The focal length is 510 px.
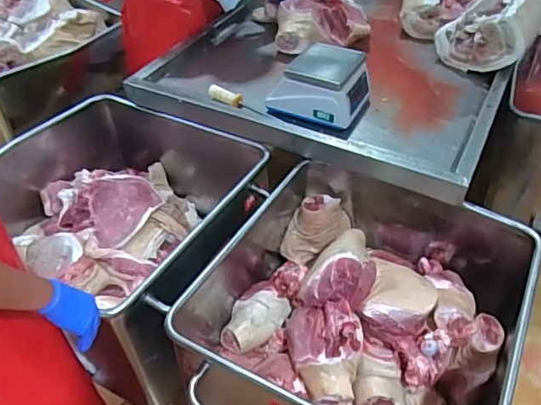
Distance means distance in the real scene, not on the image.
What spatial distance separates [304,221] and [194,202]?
0.498m

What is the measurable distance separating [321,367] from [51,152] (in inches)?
41.36

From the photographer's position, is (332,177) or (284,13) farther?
(284,13)

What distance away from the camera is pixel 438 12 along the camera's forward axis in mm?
1749

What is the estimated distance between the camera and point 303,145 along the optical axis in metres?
1.375

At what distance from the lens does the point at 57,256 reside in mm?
1394

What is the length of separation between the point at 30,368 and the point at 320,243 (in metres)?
0.761

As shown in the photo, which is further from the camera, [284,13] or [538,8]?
[284,13]

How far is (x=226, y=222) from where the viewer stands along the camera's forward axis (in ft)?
4.118

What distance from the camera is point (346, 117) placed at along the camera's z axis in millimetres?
1382

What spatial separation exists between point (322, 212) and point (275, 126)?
271 millimetres

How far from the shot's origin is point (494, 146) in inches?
65.94

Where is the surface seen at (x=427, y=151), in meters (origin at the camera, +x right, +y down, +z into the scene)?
(0.425, -0.138, 1.367)

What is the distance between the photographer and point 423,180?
1.265 meters

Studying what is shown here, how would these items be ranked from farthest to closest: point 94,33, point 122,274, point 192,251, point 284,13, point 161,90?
1. point 94,33
2. point 284,13
3. point 161,90
4. point 122,274
5. point 192,251

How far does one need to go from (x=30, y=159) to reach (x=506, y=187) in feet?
5.204

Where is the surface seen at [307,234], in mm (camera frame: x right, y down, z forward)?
(101, 87, 1396)

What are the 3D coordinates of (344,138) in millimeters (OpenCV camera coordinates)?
(202, -174, 1384)

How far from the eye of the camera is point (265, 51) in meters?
1.753

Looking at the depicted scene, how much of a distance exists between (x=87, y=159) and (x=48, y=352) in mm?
846

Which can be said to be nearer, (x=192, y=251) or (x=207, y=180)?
(x=192, y=251)

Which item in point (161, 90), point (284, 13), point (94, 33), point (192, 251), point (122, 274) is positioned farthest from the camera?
point (94, 33)

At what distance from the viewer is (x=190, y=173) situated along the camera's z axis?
67.63 inches
